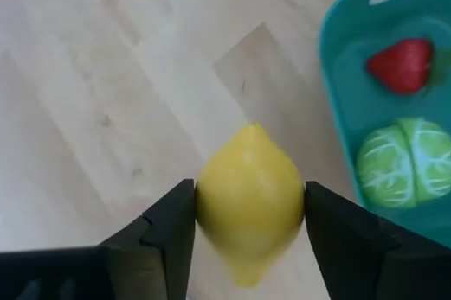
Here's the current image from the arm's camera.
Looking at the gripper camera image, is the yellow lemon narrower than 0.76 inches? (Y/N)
N.
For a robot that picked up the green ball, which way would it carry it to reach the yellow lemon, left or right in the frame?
Left.
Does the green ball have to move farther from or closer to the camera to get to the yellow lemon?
Closer.
